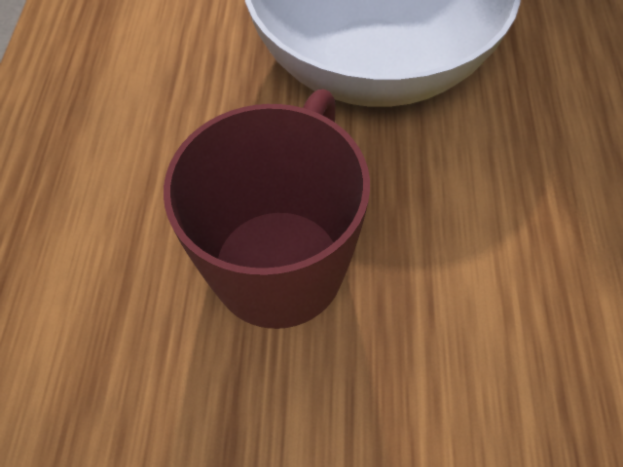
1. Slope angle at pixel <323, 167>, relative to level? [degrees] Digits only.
84
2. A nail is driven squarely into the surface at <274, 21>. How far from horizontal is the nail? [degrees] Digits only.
33
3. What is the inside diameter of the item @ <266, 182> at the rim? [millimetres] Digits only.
79
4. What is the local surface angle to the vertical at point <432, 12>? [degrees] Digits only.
52
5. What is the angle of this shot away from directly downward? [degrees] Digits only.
30
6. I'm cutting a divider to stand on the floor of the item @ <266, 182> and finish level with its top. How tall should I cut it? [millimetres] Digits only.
75
